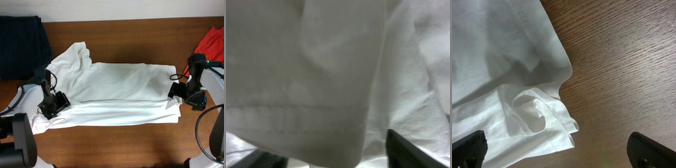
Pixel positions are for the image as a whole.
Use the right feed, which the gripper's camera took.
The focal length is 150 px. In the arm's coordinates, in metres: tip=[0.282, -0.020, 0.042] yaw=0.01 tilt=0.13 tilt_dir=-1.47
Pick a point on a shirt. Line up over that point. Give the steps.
Shirt: at (479, 70)
Going straight down, the gripper lands at: (556, 93)
Gap right in the picture ≈ -0.065 m
Gap up in the picture ≈ 0.022 m
Picture right, in the arm's axes = (cos(yaw), sin(yaw)) = (cos(0.01), sin(0.01)) = (1.000, 0.010)
Picture up, in the arm's axes = (-sin(yaw), cos(yaw)) = (-0.010, 1.000)
Move = gap right × picture right + gap up × picture up = -0.065 × (1.000, 0.010) + 0.022 × (-0.010, 1.000) = (-0.065, 0.021) m
Target = tip + move = (0.282, -0.020) + (-0.065, 0.021) = (0.217, 0.001) m
Distance to move = √((-0.065)² + 0.021²) = 0.068 m
Already lined up (within 0.02 m)? 0.068 ≥ 0.02, so no
